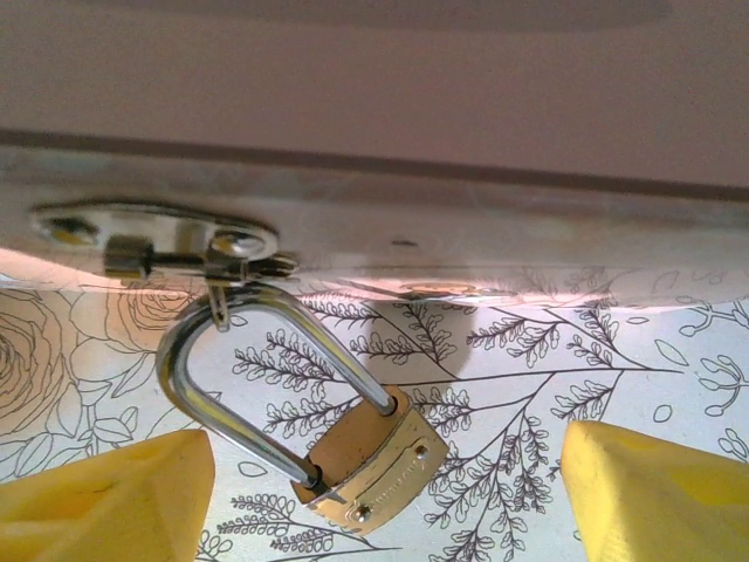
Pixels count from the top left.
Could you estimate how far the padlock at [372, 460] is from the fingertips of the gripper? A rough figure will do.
5 mm.
